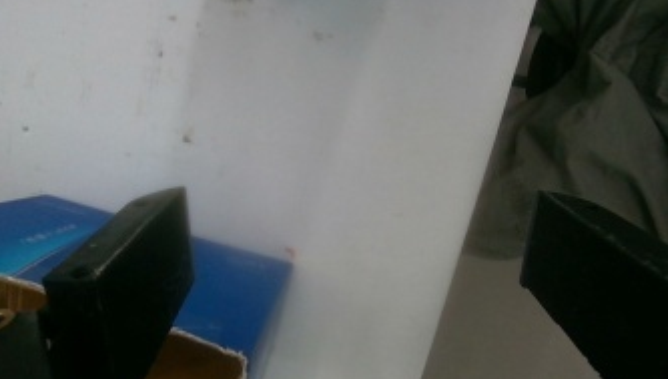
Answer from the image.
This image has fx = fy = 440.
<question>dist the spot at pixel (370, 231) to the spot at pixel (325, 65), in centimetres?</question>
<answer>14.5 cm.</answer>
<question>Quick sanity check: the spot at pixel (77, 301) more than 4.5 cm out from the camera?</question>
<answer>Yep.</answer>
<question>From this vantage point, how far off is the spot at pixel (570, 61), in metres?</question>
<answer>0.523 m.</answer>
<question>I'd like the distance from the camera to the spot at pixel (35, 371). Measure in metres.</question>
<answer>0.055 m.</answer>
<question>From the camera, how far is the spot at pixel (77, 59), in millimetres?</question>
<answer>373 mm.</answer>
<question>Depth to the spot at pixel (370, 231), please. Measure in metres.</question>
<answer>0.379 m.</answer>
